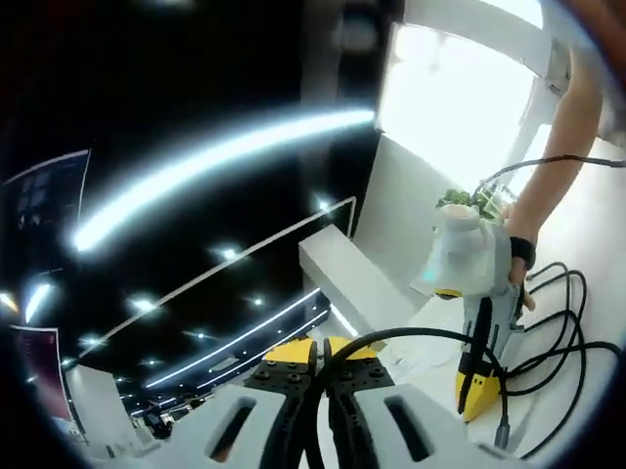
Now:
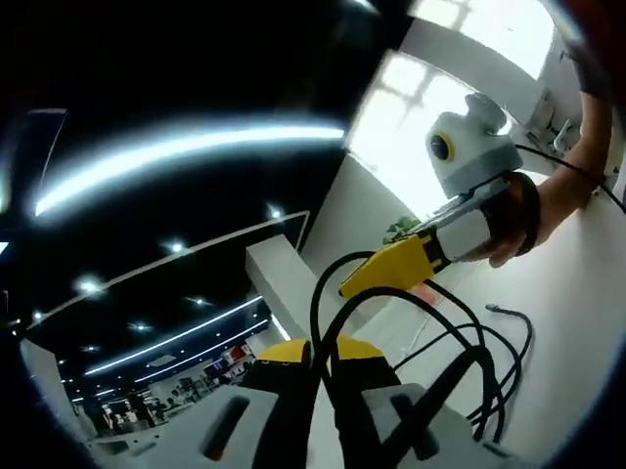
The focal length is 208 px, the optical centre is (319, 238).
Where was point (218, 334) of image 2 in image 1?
[280, 331]
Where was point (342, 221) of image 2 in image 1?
[389, 202]
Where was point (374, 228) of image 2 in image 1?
[423, 205]
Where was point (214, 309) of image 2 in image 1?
[273, 307]
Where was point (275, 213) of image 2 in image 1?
[321, 205]
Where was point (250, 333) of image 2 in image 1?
[311, 326]
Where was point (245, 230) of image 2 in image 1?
[294, 226]
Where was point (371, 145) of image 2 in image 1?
[402, 121]
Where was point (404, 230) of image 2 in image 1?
[453, 202]
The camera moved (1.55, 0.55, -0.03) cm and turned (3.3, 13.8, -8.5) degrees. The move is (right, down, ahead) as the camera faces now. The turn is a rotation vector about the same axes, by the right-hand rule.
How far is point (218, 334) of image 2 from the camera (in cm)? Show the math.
Same point in image 1: (280, 331)
Lens distortion: too large to triangulate
Depth ~ 459.2 cm
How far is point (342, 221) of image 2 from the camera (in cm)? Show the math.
Same point in image 1: (389, 202)
Lens distortion: small
With the camera's turn undone = (389, 202) rotated by (-3.3, -13.8, 8.5) degrees = (340, 222)
Disparity in x = 340 - 342 = -2 px, too small to triangulate
Depth ~ 340.9 cm
